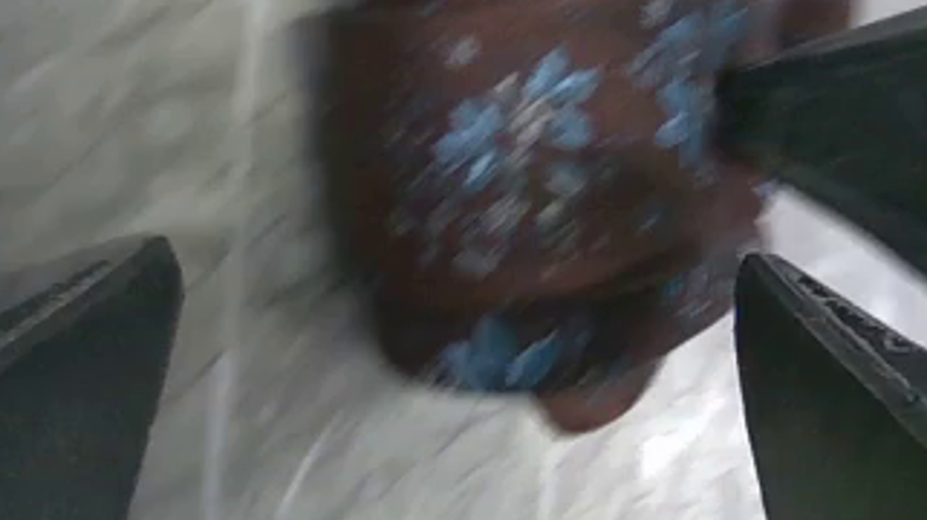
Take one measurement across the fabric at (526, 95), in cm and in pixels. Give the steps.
Real size ≈ 7.1 cm
Opposite edges: (335, 17), (760, 191)
Apparent size = √((760 − 335)² + (191 − 17)²) = 459 px
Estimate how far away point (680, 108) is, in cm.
15.7
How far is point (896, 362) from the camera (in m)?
0.10
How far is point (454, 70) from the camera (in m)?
0.14
